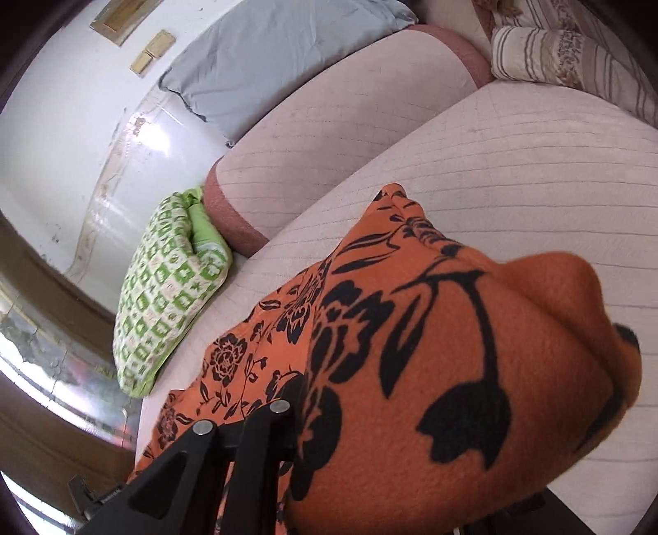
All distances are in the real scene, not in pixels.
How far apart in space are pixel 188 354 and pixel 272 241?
11.10 inches

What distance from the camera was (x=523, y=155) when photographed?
0.648 feet

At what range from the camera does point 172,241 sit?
43.5 centimetres

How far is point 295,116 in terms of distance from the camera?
414 millimetres

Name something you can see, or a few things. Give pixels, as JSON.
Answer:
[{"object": "grey pillow", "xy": [267, 54]}]

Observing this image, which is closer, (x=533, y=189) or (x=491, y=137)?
(x=533, y=189)

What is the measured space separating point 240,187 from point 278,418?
1.632 ft

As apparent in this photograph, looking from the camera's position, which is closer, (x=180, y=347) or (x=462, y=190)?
(x=462, y=190)

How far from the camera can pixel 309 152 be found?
17.00 inches

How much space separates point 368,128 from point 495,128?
0.772 feet

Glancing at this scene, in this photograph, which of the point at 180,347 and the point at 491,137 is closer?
the point at 491,137

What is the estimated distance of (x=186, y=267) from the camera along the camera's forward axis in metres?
0.423

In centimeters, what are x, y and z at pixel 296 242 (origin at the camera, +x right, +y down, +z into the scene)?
(-5.6, -7.1, 40.3)

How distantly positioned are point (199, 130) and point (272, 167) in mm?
370

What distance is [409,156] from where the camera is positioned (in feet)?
1.123

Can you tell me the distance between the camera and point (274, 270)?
0.398 m

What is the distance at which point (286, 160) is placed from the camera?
44.0 centimetres

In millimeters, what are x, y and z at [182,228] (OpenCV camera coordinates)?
(-324, -126, 475)
